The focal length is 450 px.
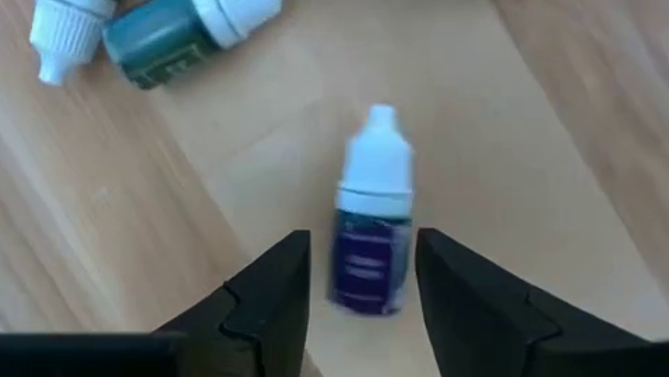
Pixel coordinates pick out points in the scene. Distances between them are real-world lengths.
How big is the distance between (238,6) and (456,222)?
75 mm

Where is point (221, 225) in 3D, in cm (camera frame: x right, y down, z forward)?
(-3.1, 1.0, 12.3)

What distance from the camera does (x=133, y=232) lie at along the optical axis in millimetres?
126

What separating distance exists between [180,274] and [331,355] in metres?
0.047

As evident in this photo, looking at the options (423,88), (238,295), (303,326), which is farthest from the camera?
(423,88)

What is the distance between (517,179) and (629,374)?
77 millimetres

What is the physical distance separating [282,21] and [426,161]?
0.052 meters

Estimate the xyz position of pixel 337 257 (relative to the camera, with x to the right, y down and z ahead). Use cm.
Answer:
(0.1, 1.6, 10.5)

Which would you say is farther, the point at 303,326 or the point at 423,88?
the point at 423,88

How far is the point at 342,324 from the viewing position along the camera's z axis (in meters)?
0.123

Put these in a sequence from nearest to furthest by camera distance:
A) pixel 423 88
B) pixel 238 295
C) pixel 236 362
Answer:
pixel 236 362 → pixel 238 295 → pixel 423 88

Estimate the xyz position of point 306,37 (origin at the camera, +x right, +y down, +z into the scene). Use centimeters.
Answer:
(-0.7, -3.9, 11.5)

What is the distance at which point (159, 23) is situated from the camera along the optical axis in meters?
0.100

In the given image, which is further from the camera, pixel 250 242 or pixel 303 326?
pixel 250 242

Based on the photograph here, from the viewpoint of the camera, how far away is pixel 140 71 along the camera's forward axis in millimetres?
104

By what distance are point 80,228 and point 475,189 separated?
0.109 m

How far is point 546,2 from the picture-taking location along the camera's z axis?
109 mm

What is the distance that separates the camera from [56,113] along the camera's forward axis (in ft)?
0.405

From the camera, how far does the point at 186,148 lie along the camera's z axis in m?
0.121

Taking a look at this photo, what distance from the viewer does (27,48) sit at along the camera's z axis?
12.2cm

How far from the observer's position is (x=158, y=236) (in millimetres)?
125

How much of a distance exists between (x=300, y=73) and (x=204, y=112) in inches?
1.10

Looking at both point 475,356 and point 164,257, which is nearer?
point 475,356
